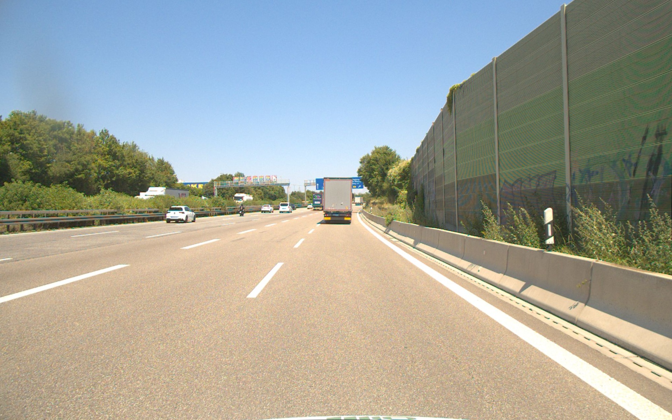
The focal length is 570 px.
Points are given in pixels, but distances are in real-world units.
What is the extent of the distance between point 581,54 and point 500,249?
398cm

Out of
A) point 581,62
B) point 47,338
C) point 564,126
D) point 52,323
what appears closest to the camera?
point 47,338

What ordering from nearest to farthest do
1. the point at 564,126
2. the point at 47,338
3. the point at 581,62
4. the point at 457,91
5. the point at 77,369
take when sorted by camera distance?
the point at 77,369 < the point at 47,338 < the point at 581,62 < the point at 564,126 < the point at 457,91

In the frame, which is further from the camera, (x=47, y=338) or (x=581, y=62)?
(x=581, y=62)

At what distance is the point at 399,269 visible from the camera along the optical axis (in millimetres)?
14044

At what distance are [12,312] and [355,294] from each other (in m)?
5.37

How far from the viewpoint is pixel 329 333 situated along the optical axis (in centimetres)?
690

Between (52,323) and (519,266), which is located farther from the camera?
(519,266)

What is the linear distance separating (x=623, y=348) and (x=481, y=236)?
718 centimetres

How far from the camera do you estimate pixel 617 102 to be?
984cm

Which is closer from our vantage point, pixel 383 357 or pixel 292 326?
pixel 383 357

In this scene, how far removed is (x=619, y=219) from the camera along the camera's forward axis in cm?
862

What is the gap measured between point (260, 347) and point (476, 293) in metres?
5.20

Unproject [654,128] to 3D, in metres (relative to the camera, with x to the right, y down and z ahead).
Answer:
(4.94, -1.17, 8.92)

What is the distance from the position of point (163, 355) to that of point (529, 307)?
569 centimetres

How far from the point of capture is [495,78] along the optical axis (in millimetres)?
15581

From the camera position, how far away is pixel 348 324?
742 centimetres

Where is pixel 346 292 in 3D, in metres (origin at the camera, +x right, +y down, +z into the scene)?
(0.09, 1.49, 10.26)

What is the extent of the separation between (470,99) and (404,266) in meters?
6.05

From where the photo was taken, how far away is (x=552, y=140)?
12.4 m

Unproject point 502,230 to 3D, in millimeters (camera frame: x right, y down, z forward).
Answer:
(3711, 527, 13024)

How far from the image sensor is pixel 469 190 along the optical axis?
716 inches

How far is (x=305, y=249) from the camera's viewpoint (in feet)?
68.6
